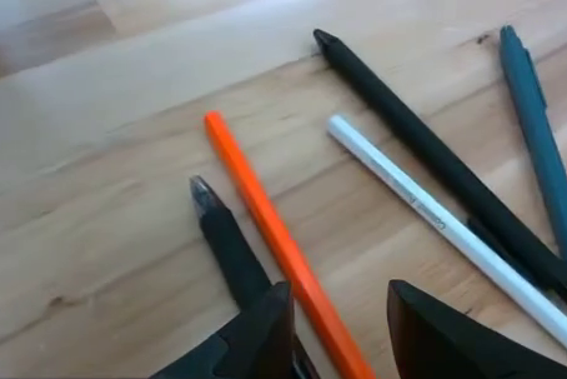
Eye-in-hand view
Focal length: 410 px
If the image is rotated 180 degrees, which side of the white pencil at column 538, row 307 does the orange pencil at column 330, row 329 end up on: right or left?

Right.

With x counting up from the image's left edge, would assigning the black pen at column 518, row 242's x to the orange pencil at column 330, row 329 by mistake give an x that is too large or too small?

Too large.

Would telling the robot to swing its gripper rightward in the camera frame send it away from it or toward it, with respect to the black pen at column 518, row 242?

Toward it.

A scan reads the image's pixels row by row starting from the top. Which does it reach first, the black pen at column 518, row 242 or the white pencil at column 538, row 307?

The black pen.

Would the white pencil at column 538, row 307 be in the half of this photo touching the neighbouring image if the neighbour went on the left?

No.

